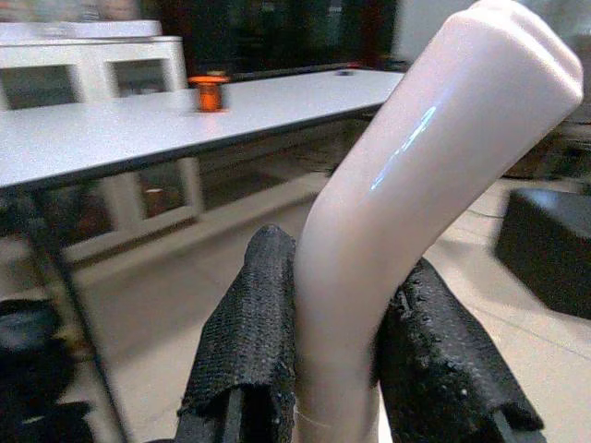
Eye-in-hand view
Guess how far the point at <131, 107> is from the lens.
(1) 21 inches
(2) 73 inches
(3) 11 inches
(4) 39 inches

(4) 39 inches

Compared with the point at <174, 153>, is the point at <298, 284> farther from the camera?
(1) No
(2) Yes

(1) No

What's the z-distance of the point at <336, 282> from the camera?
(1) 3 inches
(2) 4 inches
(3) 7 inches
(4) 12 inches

(1) 3 inches

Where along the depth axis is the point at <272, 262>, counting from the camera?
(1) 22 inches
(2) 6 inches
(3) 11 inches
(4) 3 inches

(4) 3 inches

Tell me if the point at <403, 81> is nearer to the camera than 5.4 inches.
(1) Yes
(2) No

(1) Yes

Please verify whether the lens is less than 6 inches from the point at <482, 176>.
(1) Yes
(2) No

(1) Yes

